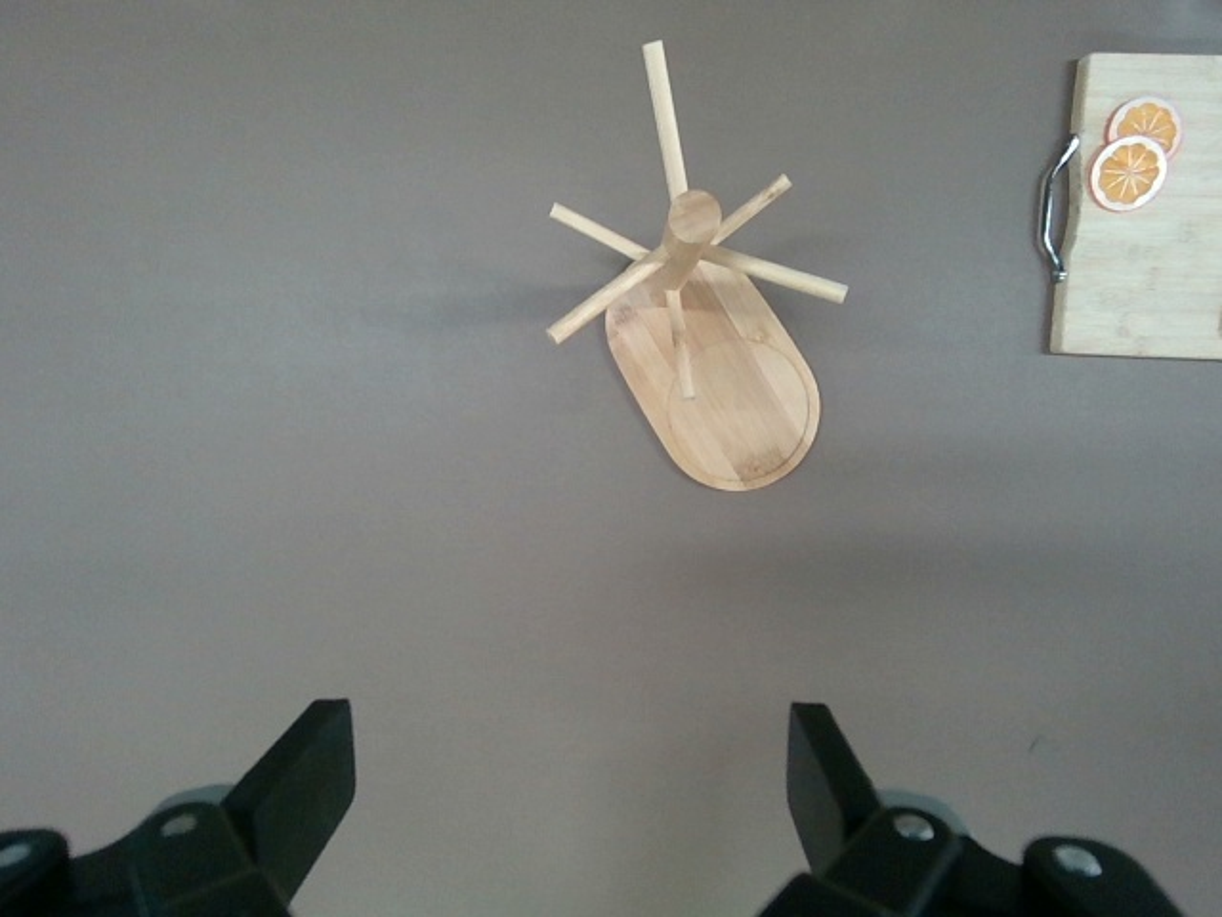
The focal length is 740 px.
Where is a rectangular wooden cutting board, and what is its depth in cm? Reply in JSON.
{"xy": [1138, 295], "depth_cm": 60.8}
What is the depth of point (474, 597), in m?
0.65
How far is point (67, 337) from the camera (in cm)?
62.8
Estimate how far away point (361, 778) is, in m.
0.67
